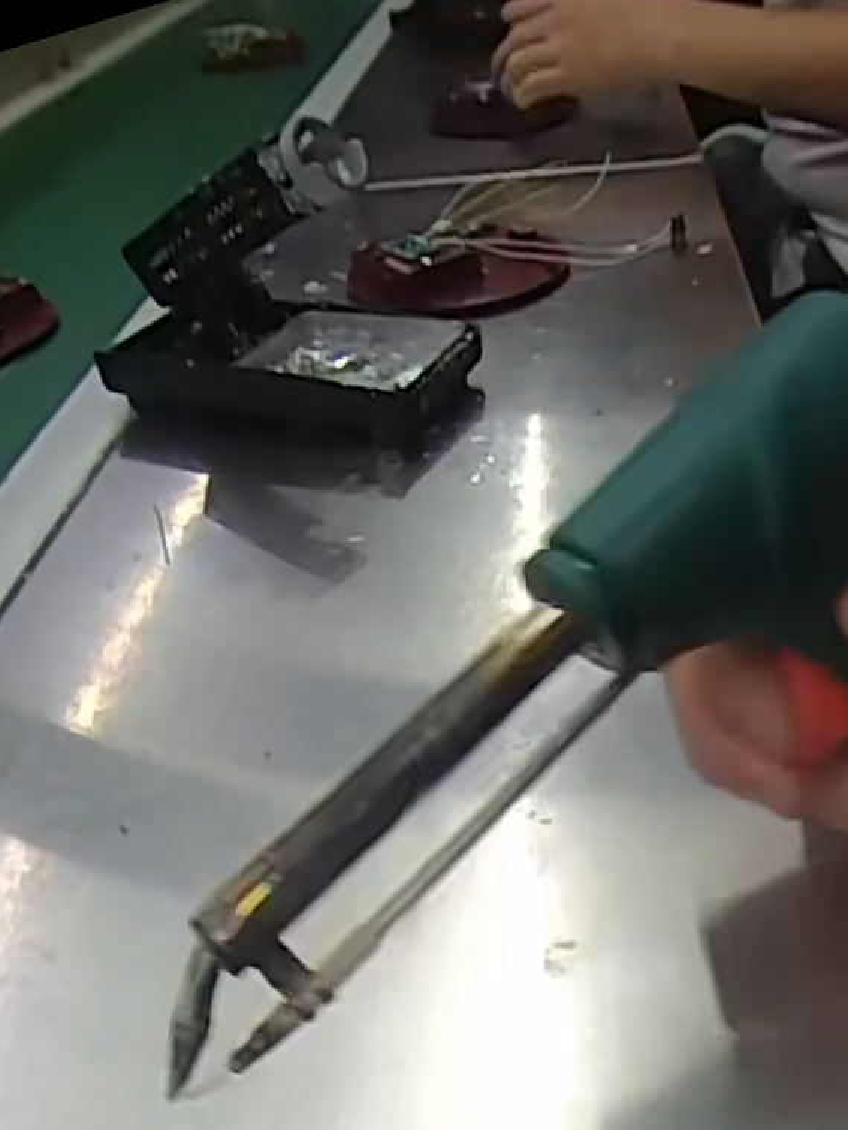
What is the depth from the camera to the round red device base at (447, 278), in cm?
61.0
